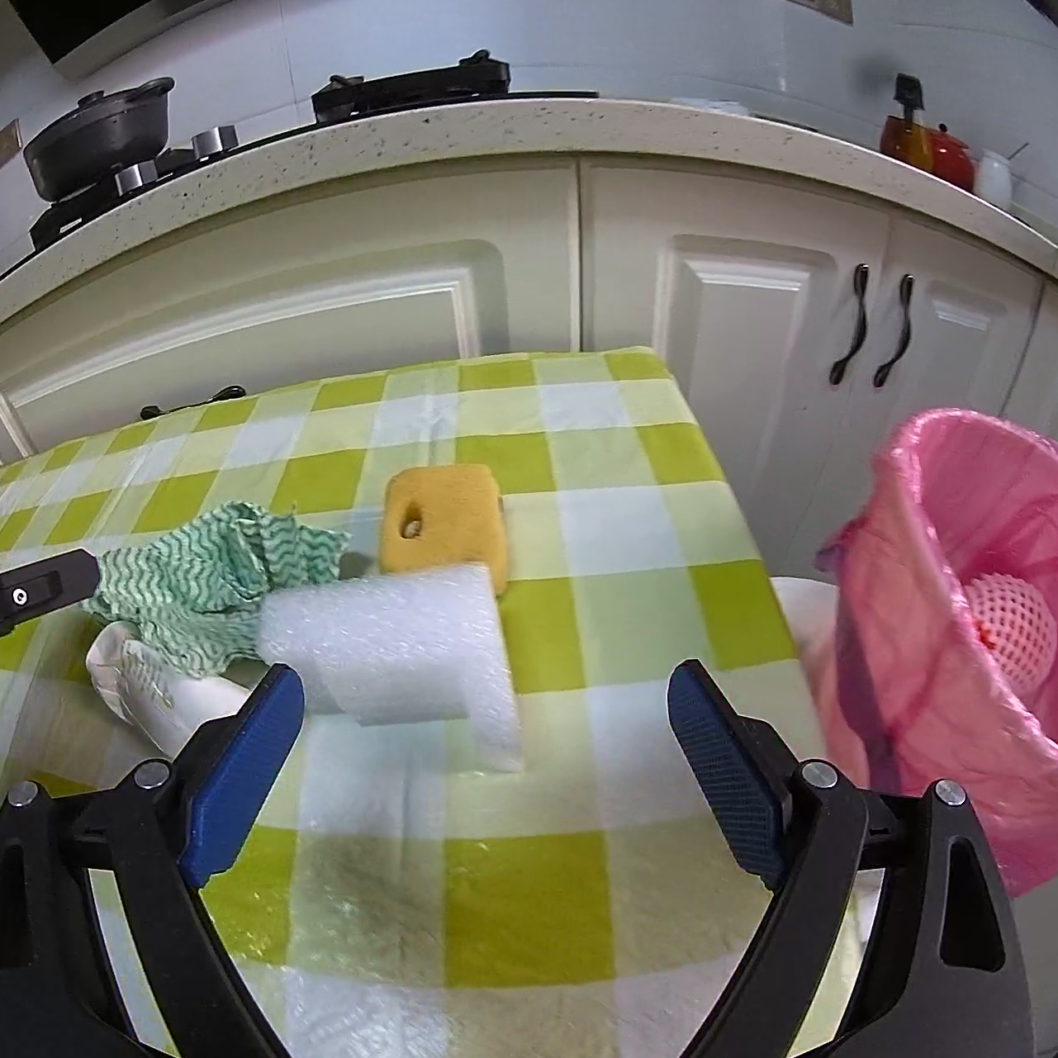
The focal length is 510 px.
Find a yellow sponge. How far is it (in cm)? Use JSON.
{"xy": [443, 510], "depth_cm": 22.5}
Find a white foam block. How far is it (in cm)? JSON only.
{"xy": [402, 648], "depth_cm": 15.7}
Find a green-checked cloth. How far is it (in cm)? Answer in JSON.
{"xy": [192, 589], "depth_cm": 21.8}
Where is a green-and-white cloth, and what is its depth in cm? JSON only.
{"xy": [407, 906], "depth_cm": 14.0}
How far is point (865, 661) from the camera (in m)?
0.172
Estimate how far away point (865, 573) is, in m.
0.185
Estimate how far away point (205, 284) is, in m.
0.337
